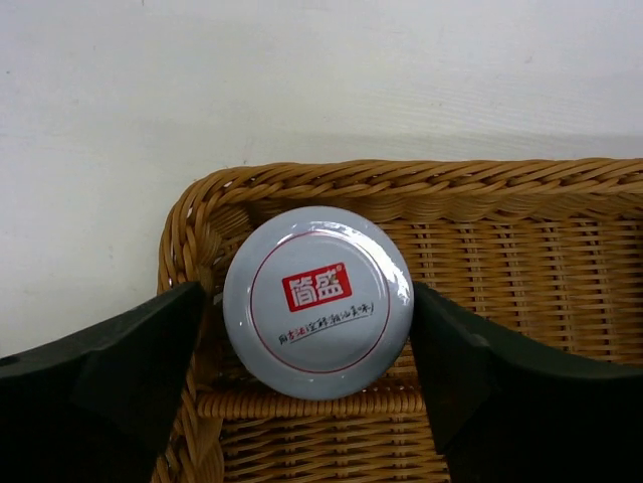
tool tip to the wicker tray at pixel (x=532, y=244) along axis: 6.5 cm
L/R offset from the gripper to the wicker tray: 13.4 cm to the right
